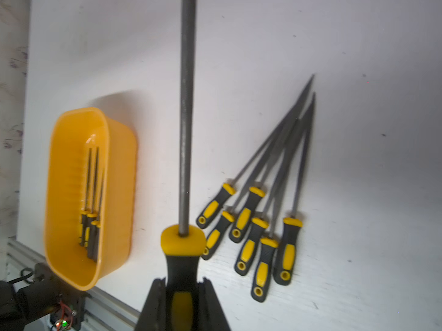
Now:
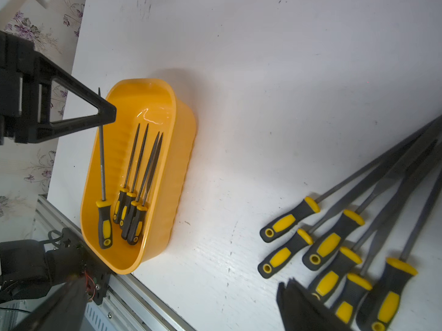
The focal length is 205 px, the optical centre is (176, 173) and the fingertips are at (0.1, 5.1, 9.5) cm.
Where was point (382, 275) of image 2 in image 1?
[283, 232]
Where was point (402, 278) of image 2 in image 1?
[294, 231]
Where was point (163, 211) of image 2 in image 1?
[116, 223]
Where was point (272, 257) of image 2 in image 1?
[207, 240]
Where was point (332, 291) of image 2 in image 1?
[253, 255]
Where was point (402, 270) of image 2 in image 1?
[292, 224]
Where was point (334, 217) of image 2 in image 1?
[245, 195]
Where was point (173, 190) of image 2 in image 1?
[124, 202]
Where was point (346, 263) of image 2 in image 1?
[258, 230]
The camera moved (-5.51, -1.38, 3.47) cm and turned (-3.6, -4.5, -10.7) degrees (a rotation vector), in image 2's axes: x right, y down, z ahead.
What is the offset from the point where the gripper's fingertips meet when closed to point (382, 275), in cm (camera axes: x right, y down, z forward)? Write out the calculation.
In image 1: (283, 232)
Lens distortion: small
With the camera's turn undone = (283, 232) rotated by (3.6, 4.5, 10.7) degrees = (290, 241)
Parallax in x = 290 − 382 = -92 px
Pixels from centre = 290 − 176 = 114 px
Depth = (focal length × move right − pixels from centre × move ahead) ÷ parallax = (205 × (-5.51) − 114 × 3.47) ÷ (-92) = (-1129.55 − 395.58) ÷ (-92) = -1525.13 ÷ (-92) = 16.6 cm
Right of the camera ≈ 16.8 cm
Down from the camera ≈ 7.7 cm
Offset = (right, down, depth) − fingertips = (16.8, 7.7, 16.6) − (0.1, 5.1, 9.5) = (16.7, 2.6, 7.1) cm
Is that point where the fingertips would close? no
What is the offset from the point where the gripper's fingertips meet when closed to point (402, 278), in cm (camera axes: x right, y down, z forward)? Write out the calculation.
In image 1: (294, 231)
Lens distortion: small
With the camera's turn undone = (294, 231) rotated by (3.6, 4.5, 10.7) degrees = (302, 243)
Parallax in x = 302 − 402 = -100 px
Pixels from centre = 302 − 176 = 126 px
Depth = (focal length × move right − pixels from centre × move ahead) ÷ parallax = (205 × (-5.51) − 126 × 3.47) ÷ (-100) = (-1129.55 − 437.22) ÷ (-100) = -1566.77 ÷ (-100) = 15.7 cm
Right of the camera ≈ 17.4 cm
Down from the camera ≈ 7.5 cm
Offset = (right, down, depth) − fingertips = (17.4, 7.5, 15.7) − (0.1, 5.1, 9.5) = (17.3, 2.4, 6.2) cm
Is that point where the fingertips would close? no
